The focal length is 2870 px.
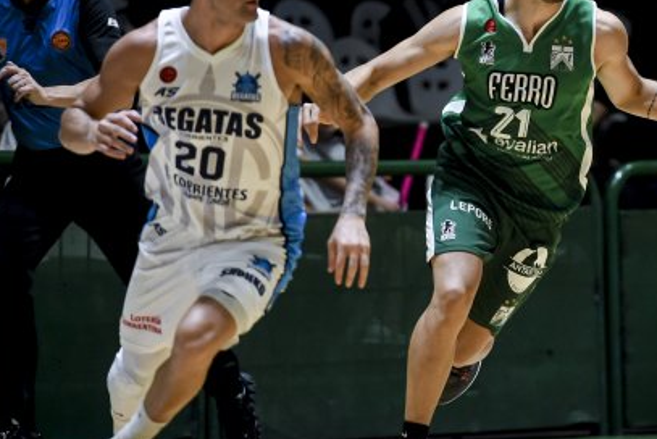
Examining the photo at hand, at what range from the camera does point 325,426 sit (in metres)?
16.4

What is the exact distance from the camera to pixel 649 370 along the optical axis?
57.1 ft

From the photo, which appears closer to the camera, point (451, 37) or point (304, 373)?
point (451, 37)

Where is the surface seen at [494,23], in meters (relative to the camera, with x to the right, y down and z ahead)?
(0.72, -0.86, 12.50)

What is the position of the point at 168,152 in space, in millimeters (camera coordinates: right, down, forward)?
(-585, -245, 10522)

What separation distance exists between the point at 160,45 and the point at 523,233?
275 cm

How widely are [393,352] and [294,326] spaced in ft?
2.17

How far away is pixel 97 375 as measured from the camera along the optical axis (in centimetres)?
1566

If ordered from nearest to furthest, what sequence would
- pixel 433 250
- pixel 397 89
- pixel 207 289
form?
pixel 207 289 < pixel 433 250 < pixel 397 89

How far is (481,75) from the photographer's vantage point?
12.5 metres

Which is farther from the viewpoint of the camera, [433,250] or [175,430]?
[175,430]

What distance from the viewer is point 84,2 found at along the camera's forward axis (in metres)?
14.0

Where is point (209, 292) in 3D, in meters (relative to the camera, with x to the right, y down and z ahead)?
(-0.42, 0.26, 10.11)

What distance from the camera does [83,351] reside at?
1563 centimetres

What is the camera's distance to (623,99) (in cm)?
1274

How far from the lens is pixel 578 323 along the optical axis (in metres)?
17.2

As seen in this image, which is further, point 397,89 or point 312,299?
point 397,89

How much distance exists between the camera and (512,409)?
55.6 ft

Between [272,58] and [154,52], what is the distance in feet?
1.41

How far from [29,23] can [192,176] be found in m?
3.74

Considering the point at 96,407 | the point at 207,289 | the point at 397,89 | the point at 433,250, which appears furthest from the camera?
the point at 397,89

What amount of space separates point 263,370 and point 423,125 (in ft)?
11.3

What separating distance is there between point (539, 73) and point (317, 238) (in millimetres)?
4060
